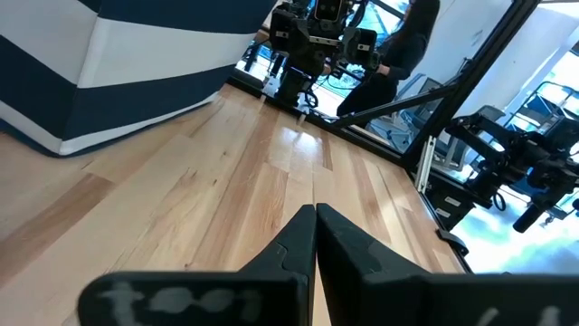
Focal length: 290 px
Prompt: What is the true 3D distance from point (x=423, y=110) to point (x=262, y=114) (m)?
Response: About 0.455 m, straight-line.

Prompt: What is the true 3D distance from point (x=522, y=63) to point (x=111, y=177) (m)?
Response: About 4.890 m, straight-line.

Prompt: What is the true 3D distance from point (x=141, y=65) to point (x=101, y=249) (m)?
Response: About 0.186 m, straight-line.

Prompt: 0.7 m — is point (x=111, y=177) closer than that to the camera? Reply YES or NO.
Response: YES

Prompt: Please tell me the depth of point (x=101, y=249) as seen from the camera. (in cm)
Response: The camera is 24.0 cm from point (x=101, y=249).

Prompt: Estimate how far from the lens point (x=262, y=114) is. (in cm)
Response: That's 66.4 cm.

